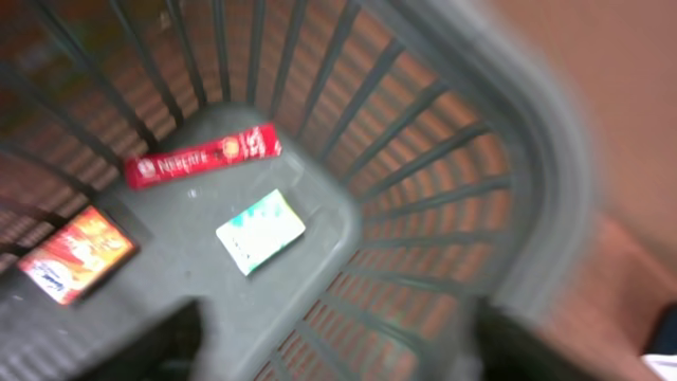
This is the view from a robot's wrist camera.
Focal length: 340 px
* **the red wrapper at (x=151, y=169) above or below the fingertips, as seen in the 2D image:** above
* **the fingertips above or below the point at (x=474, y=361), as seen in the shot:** above
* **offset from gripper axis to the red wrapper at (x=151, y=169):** left: 7.3 in / down: 2.3 in
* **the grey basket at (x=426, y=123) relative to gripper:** right: 2.3 in / up: 0.5 in / forward: 6.2 in
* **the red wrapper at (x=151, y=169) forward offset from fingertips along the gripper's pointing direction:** 9.5 in
